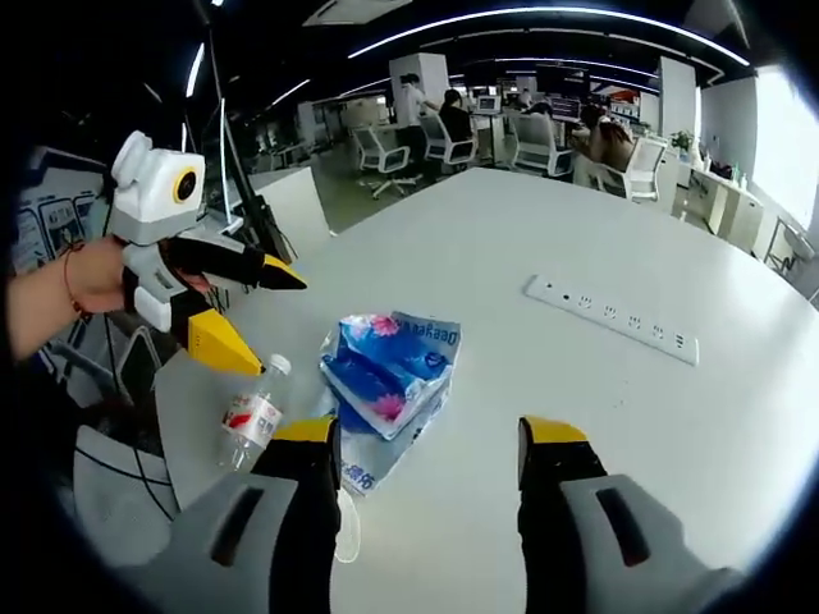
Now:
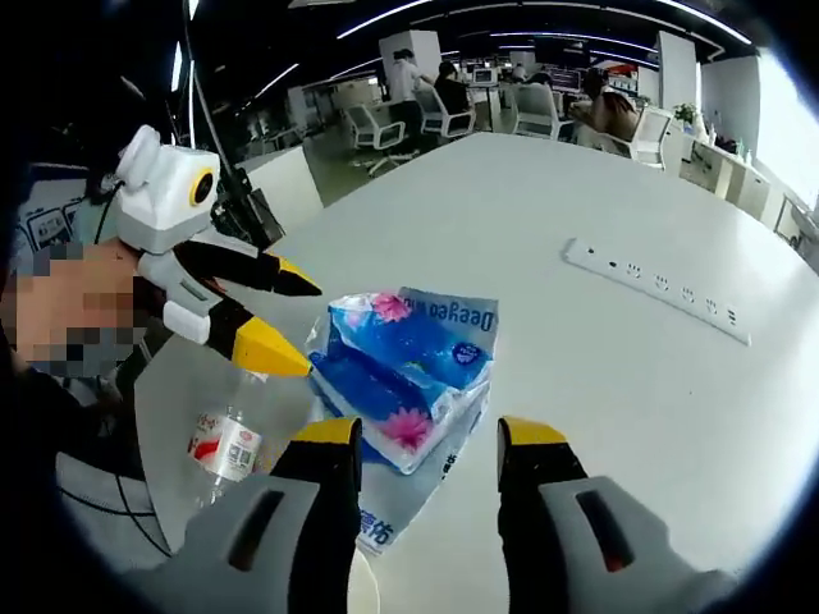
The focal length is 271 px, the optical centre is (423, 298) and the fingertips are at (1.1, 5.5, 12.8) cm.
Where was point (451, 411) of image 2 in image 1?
[419, 398]
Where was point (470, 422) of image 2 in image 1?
[432, 406]
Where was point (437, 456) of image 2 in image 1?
[408, 428]
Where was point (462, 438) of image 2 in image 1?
[426, 416]
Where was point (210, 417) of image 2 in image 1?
[245, 396]
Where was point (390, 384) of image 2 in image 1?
[381, 378]
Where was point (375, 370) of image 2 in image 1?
[371, 368]
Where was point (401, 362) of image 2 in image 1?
[389, 363]
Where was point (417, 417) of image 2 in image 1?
[397, 400]
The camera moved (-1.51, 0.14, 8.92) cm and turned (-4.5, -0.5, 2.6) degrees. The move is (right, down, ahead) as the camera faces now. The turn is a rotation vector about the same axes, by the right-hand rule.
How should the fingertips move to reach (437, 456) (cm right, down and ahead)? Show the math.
Same point in image 1: (408, 428)
Lens distortion: too large to triangulate
Depth ≈ 15.7 cm
Right of the camera ≈ 0.9 cm
Down from the camera ≈ 10.4 cm
From the fingertips = (right, down, depth) − fingertips = (0.9, 10.4, 15.7) − (1.1, 5.5, 12.8) = (-0.2, 4.9, 2.9) cm
Between the fingers? no
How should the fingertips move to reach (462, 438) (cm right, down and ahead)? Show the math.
Same point in image 1: (426, 416)
Lens distortion: small
With the camera's turn undone = (426, 416) rotated by (4.5, 0.5, -2.6) degrees = (433, 391)
Shift in y = 391 − 438 = -47 px
Pixels from centre = 391 − 298 = 93 px
Depth = (focal length × move down − pixels from centre × move ahead) ÷ shift = (271 × 0.14 − 93 × 8.92) ÷ (-47) = (37.94 − 829.56) ÷ (-47) = -791.62 ÷ (-47) = 16.8 cm
Right of the camera ≈ 2.7 cm
Down from the camera ≈ 9.6 cm
From the fingertips = (right, down, depth) − fingertips = (2.7, 9.6, 16.8) − (1.1, 5.5, 12.8) = (1.6, 4.1, 4.0) cm
Between the fingers? no
